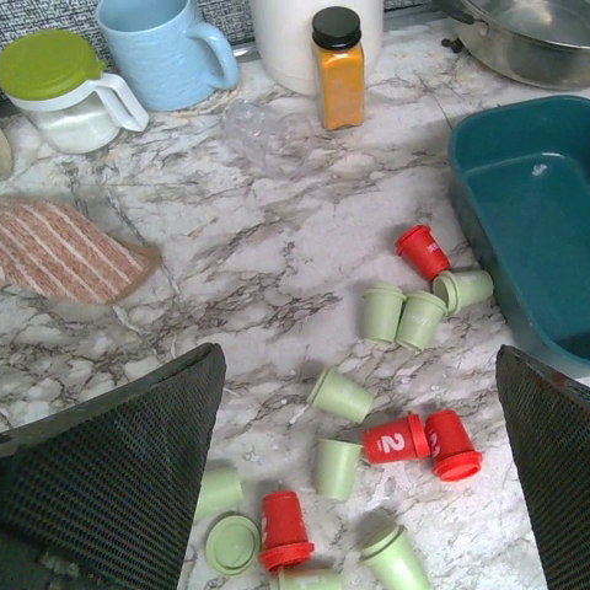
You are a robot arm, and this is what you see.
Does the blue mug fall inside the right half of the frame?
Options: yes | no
no
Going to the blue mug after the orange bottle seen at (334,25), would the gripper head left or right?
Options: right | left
left
